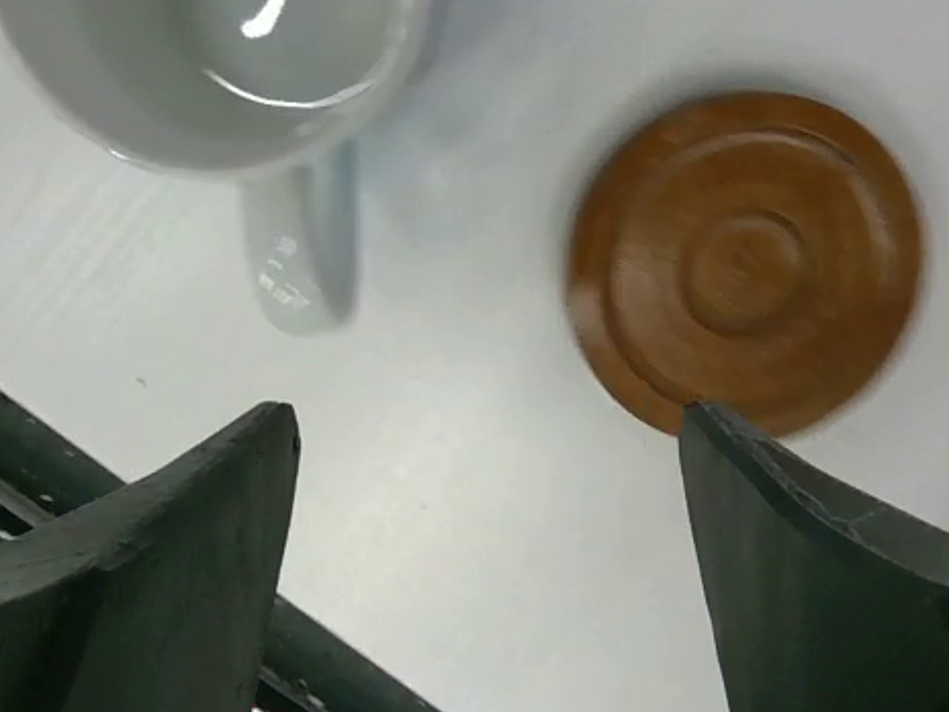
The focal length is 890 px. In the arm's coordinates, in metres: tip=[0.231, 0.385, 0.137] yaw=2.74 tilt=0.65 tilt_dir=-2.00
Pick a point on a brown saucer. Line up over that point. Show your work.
Brown saucer: at (745, 264)
Where the gripper would land: (481, 276)
Offset right in the picture ≈ 0.080 m
Offset up in the picture ≈ 0.004 m
Picture right, in the arm's axes = (cos(yaw), sin(yaw)) = (cos(2.74), sin(2.74)) = (-0.920, 0.391)
Picture up, in the arm's axes = (-sin(yaw), cos(yaw)) = (-0.391, -0.920)
Move = offset right * picture right + offset up * picture up = 0.080 * (-0.920, 0.391) + 0.004 * (-0.391, -0.920) = (-0.075, 0.028) m
New position = tip + move = (0.231, 0.385) + (-0.075, 0.028) = (0.156, 0.413) m
Length of the move = sqrt((-0.075)^2 + 0.028^2) = 0.080 m
Already lined up (within 0.02 m)? 0.080 >= 0.02, so no
